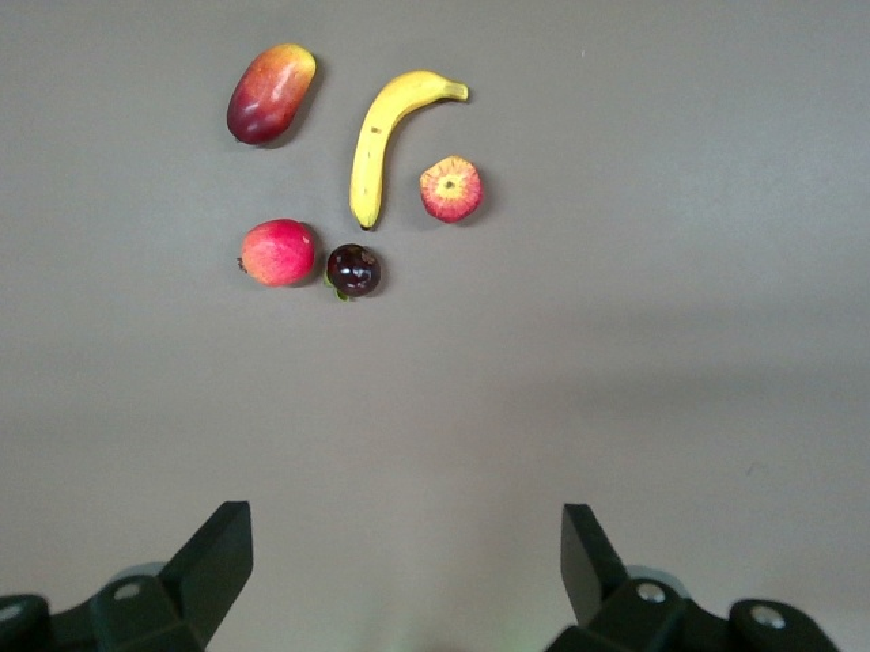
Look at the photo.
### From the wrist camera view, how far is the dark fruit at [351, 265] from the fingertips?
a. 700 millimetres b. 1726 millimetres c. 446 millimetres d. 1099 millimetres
c

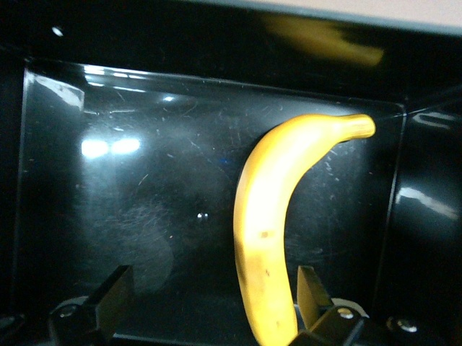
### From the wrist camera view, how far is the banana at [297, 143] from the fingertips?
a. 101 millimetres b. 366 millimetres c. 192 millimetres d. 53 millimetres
a

